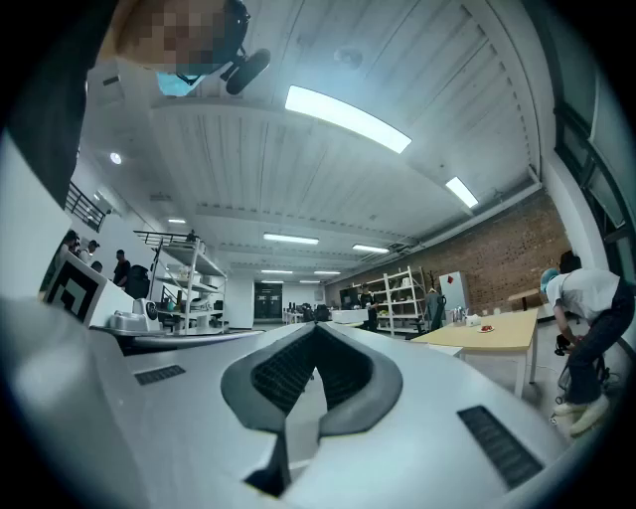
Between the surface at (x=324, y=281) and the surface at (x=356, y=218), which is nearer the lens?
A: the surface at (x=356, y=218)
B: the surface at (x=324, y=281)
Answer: A
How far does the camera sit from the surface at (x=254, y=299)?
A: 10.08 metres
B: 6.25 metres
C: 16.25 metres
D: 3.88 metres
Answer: B
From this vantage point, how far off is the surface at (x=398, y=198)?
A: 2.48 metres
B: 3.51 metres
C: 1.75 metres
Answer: A
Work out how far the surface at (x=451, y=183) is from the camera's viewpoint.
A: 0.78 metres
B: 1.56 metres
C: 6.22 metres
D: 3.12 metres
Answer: B
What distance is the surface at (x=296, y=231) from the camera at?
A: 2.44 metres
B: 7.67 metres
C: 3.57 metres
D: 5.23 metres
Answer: C
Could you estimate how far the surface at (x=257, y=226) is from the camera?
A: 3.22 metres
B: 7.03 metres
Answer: A
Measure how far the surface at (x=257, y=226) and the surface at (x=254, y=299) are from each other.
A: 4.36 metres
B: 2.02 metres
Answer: A
